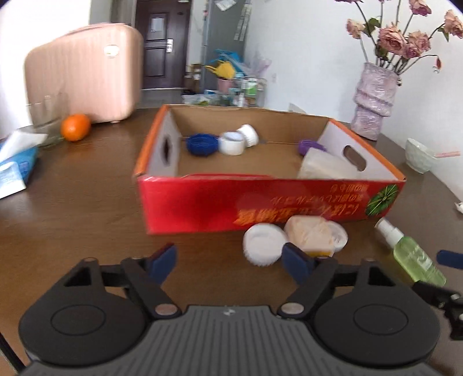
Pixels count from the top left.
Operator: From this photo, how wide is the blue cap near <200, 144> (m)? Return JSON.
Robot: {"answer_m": 0.05}
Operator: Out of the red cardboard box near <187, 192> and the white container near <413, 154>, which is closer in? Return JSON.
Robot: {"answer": "red cardboard box"}
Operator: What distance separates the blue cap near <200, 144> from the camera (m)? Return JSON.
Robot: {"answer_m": 0.33}
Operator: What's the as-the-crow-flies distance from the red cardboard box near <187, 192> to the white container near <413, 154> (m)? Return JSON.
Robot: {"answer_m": 0.61}
